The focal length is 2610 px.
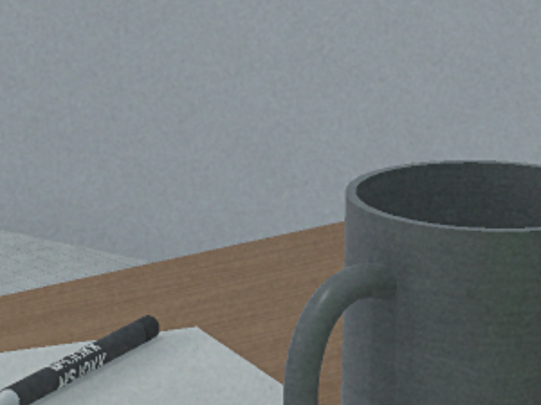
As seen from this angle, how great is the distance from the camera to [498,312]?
0.732 metres

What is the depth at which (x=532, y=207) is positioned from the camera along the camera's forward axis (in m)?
0.803

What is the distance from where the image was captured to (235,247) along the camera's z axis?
1.084 meters

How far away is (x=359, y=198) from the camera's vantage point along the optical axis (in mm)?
778
